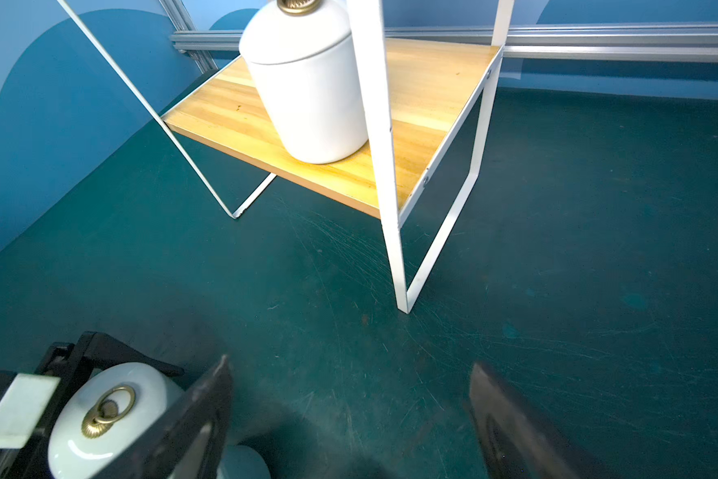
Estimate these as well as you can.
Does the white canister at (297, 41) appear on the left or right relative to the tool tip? The white canister at (297, 41)? left.
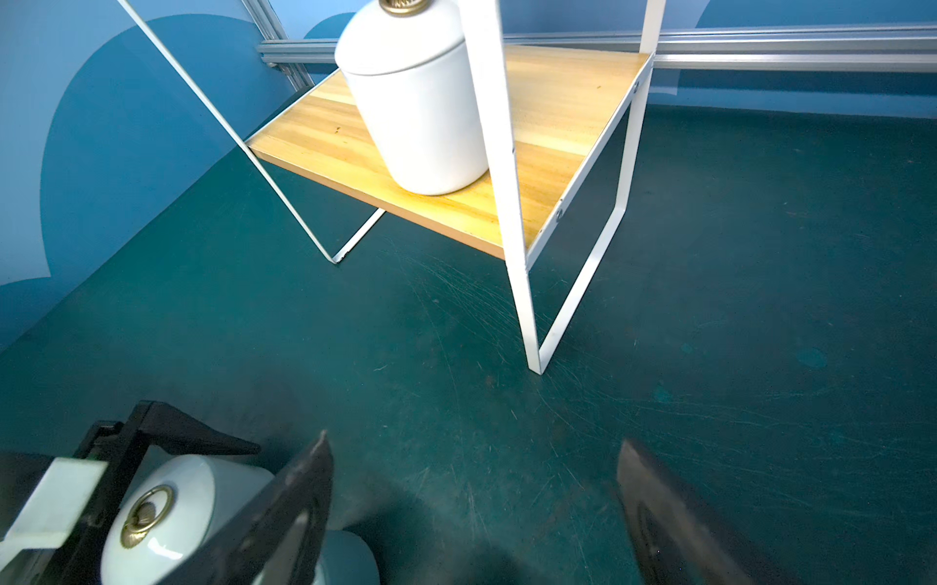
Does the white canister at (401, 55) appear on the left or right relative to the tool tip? The white canister at (401, 55)? left.
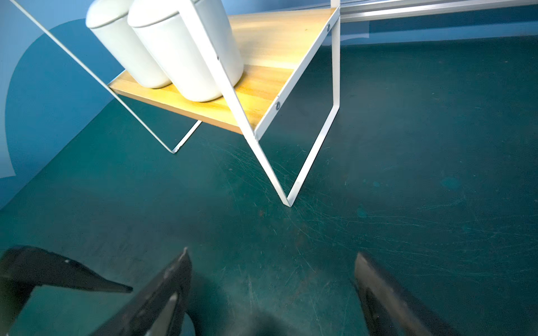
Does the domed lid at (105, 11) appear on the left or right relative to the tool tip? The domed lid at (105, 11)? left.
